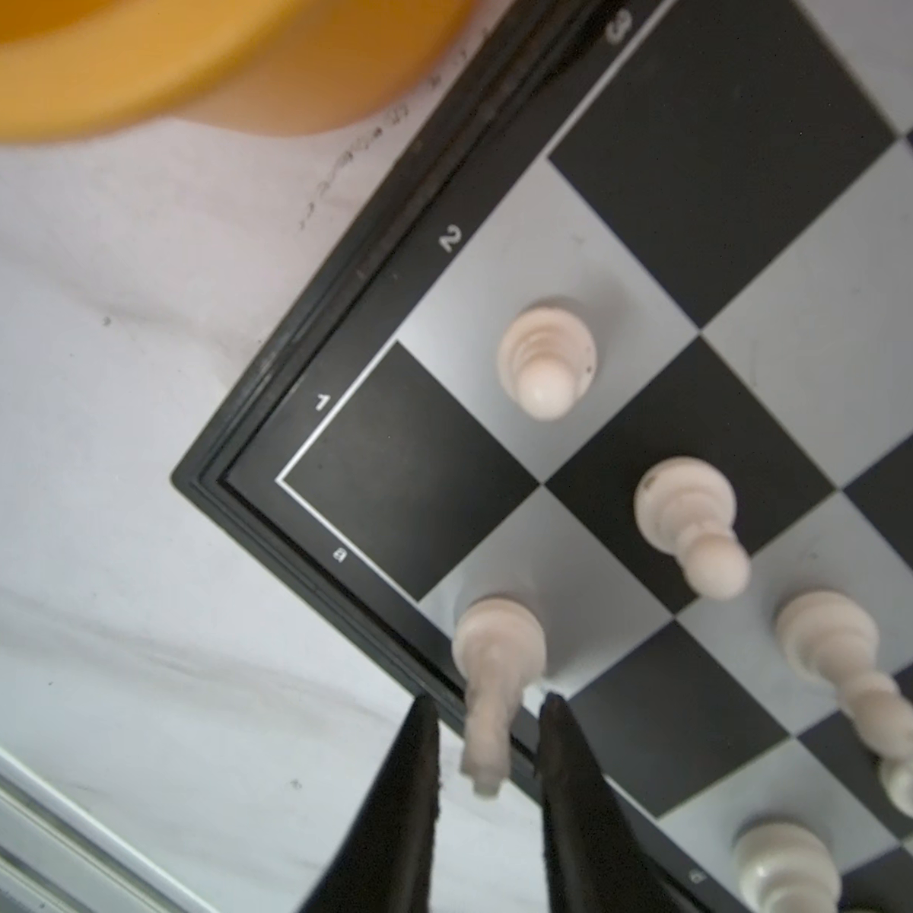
Using the board at 876,220 as the anchor, say whether the white chessman at 682,492 is right or left of it in the image.
left
With the white chessman at 682,492 as the reference, is the board at 876,220 down or up on screen?
up
